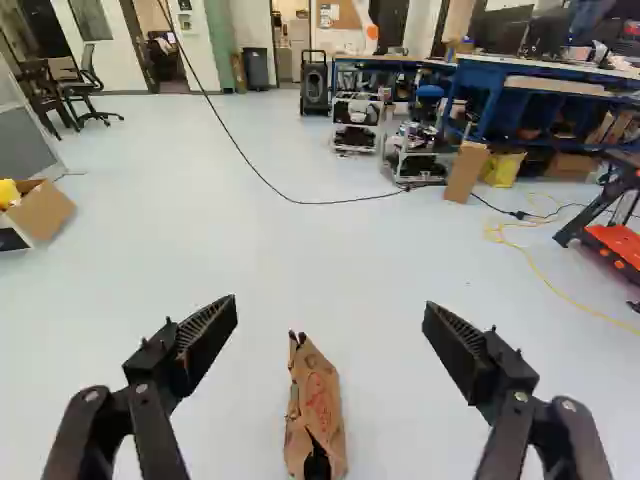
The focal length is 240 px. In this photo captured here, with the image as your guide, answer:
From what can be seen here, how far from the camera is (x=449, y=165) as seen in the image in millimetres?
2330

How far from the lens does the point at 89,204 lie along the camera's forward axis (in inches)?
71.74

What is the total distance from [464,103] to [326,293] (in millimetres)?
2621

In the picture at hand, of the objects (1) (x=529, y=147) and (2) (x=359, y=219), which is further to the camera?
(1) (x=529, y=147)

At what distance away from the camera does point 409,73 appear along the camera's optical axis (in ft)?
12.030

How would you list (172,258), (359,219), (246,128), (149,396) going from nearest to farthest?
(149,396), (172,258), (359,219), (246,128)

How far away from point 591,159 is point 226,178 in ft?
12.052

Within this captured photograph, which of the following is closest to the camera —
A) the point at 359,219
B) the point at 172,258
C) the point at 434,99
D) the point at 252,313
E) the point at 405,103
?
the point at 252,313

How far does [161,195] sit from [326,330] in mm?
1818

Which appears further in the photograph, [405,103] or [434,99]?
[405,103]

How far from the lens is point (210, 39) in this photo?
4.354 metres

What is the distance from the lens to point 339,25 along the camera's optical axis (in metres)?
4.517

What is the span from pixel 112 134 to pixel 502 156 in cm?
466.3

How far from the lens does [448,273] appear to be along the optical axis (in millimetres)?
1374

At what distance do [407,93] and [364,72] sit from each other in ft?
2.655

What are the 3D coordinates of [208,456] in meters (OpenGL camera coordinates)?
(-0.381, -0.656, -0.748)

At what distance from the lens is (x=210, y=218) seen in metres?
1.738

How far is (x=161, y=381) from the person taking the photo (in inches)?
4.25

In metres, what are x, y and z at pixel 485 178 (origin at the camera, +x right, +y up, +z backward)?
(1.543, 0.707, -2.323)

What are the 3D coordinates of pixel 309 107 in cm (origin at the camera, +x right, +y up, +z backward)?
(-29.6, 226.6, -376.4)

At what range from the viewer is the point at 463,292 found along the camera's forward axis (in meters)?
1.269

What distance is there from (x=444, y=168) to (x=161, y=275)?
235.8 cm

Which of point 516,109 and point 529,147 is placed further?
point 529,147
